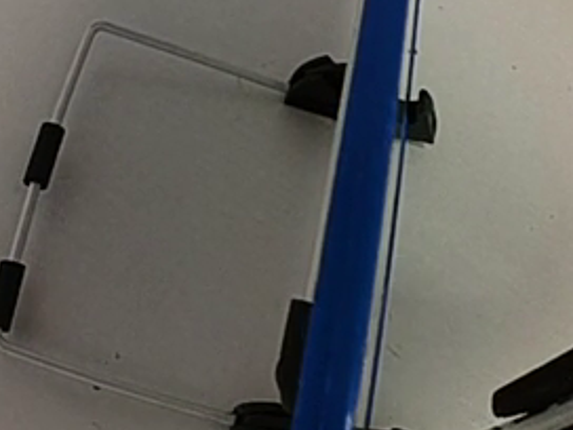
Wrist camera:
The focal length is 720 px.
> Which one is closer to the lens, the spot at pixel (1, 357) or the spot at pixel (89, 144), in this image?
spot at pixel (1, 357)
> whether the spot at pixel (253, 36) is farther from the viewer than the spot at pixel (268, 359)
yep
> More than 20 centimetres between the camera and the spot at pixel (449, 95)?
yep
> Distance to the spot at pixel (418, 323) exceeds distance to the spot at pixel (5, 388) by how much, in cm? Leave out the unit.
5.1
